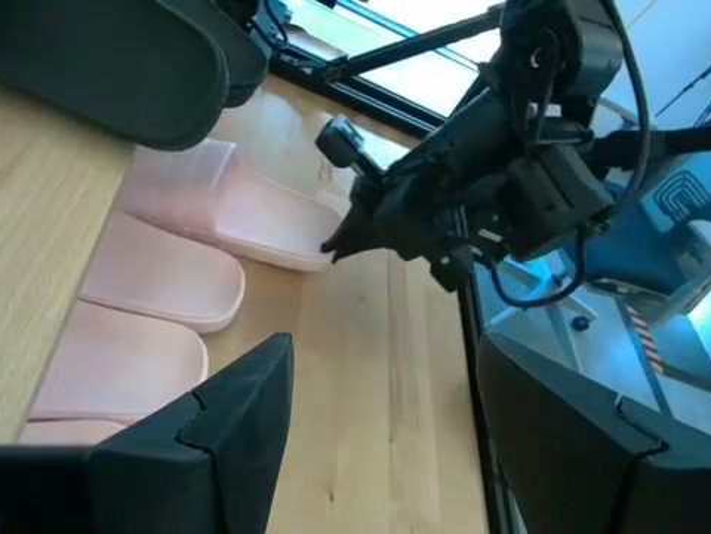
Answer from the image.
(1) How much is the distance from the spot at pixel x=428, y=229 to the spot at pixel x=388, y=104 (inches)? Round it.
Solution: About 18 inches
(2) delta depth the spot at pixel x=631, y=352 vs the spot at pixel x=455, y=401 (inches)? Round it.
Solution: About 73 inches
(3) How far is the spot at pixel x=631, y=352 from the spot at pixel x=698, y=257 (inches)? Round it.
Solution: About 33 inches
